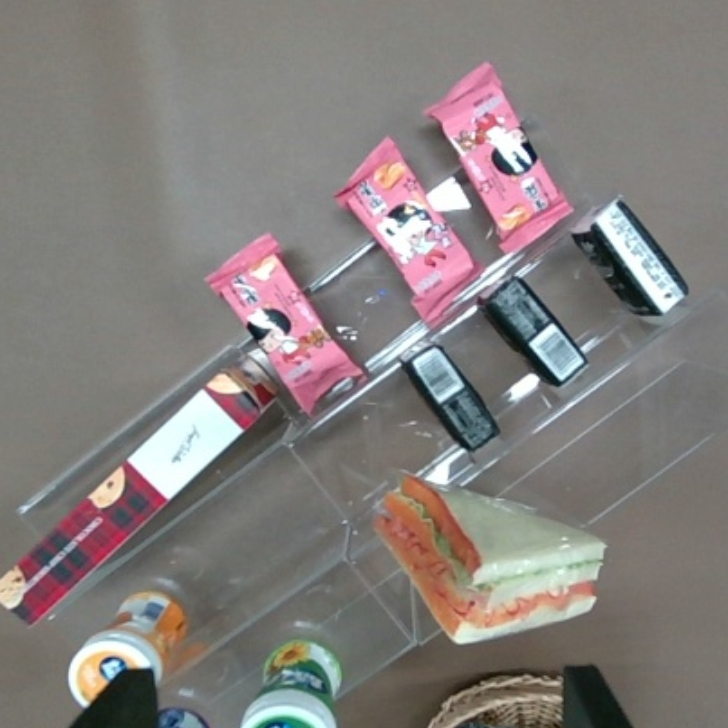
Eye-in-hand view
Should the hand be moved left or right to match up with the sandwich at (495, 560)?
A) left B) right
B
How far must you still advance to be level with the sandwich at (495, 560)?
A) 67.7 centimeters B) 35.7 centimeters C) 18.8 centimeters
C
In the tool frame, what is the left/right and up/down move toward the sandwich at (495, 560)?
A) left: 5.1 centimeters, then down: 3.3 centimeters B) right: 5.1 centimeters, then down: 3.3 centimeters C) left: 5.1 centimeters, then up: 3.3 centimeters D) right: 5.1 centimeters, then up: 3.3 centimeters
B
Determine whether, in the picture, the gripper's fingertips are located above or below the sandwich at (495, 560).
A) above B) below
B
